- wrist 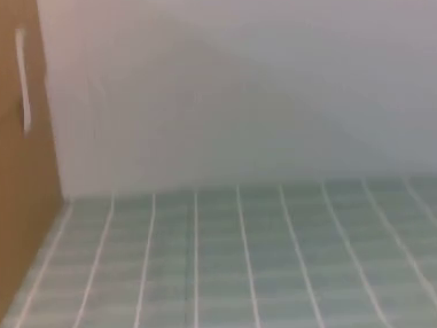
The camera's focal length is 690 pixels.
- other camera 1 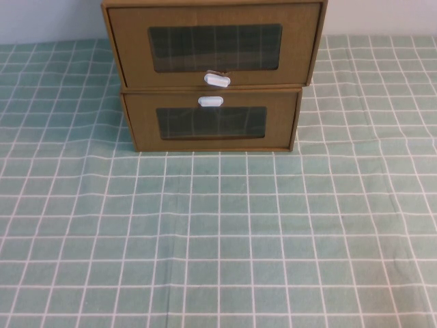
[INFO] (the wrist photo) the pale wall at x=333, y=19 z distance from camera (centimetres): 73.4
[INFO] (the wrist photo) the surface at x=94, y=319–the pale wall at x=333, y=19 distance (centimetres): 39.6
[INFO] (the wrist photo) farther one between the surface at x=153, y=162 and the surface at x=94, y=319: surface at x=153, y=162
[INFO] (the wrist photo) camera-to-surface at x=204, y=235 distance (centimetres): 69.3
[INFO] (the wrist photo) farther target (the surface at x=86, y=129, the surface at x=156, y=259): surface at x=86, y=129
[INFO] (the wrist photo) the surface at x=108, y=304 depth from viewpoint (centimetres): 57.7
